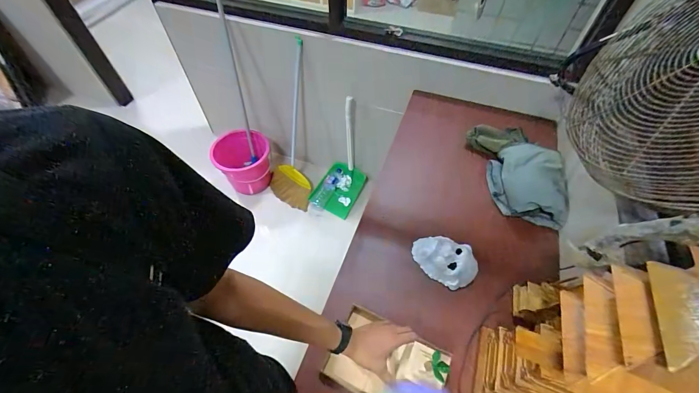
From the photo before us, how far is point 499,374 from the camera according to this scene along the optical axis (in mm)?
676

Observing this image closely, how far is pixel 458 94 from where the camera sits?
1.329 meters

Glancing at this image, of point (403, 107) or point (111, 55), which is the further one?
point (111, 55)

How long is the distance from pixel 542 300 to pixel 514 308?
0.077 m

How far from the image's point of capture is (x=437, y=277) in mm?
882

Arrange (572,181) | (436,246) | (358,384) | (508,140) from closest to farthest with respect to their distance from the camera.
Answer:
(358,384), (436,246), (572,181), (508,140)

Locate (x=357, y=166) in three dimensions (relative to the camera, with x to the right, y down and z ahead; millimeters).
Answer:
(47, -178, 1880)

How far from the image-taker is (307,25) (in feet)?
4.432

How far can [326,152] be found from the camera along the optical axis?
73.94 inches

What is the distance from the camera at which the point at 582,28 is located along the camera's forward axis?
53.45 inches

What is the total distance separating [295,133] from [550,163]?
130.9 cm

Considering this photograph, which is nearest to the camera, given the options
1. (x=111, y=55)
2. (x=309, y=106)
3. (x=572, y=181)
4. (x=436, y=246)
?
(x=436, y=246)

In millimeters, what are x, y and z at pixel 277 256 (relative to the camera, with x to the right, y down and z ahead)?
(-461, 388, 2024)

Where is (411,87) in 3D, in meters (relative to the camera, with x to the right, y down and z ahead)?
(0.264, -0.463, 1.333)

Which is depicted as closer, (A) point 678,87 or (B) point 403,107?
(A) point 678,87

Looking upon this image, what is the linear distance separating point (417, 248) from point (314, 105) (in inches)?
38.37

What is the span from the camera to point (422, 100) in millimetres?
1390

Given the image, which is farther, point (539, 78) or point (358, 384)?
point (539, 78)

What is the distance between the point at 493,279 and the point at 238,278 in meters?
0.693

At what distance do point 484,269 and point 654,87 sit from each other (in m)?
0.544

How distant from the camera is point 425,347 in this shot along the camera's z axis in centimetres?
61.7

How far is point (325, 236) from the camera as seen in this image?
1.915 m

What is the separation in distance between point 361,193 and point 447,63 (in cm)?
91.6
